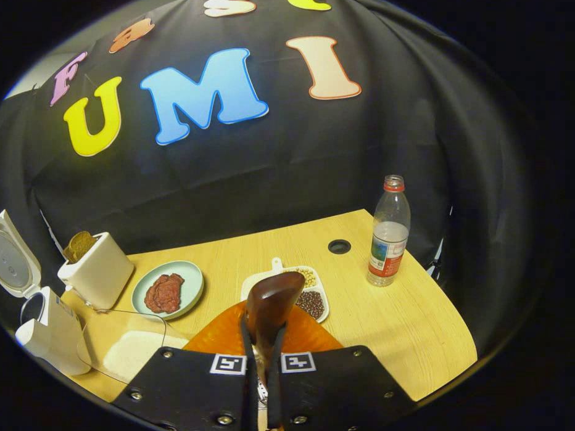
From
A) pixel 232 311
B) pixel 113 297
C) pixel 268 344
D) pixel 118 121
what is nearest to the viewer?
pixel 268 344

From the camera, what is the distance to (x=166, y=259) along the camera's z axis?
505 millimetres

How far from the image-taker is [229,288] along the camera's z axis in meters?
0.379

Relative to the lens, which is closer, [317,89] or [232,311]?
[232,311]

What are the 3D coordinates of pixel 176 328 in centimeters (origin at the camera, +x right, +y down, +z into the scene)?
(-21.3, 26.1, 28.5)

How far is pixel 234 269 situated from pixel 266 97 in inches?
20.59

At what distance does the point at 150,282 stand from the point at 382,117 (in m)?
0.862

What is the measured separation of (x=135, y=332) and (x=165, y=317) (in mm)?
98

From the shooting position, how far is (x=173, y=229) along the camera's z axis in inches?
23.92

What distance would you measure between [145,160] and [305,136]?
19.85 inches

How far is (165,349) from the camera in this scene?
0.054m

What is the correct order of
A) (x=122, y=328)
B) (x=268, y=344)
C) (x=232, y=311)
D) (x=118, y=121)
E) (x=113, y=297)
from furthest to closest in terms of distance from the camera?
(x=118, y=121)
(x=113, y=297)
(x=122, y=328)
(x=232, y=311)
(x=268, y=344)

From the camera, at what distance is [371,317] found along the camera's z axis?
265 mm

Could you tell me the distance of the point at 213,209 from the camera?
588 millimetres

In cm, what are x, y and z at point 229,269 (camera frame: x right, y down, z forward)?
(-13.4, 14.5, 43.6)

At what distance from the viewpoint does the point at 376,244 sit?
0.953ft

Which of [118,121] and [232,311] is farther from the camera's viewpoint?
[118,121]

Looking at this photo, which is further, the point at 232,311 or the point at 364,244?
the point at 364,244

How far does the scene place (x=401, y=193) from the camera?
24.6 centimetres

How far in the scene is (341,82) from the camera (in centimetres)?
44.3

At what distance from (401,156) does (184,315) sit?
75.8 cm

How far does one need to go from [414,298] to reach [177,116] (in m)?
0.768

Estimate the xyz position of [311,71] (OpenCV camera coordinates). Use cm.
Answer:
(9.0, -47.1, 42.5)
